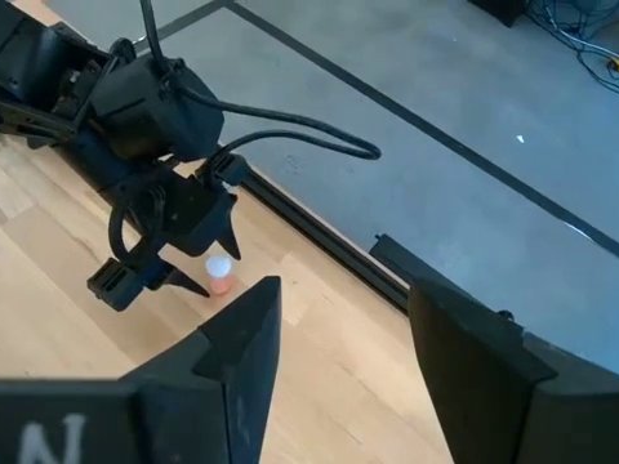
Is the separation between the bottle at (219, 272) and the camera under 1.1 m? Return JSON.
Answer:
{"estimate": true}
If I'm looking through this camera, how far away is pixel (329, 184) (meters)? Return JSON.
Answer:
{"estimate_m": 1.67}
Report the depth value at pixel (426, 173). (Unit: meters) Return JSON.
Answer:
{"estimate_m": 1.78}
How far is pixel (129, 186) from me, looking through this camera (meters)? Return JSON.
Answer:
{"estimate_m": 0.34}
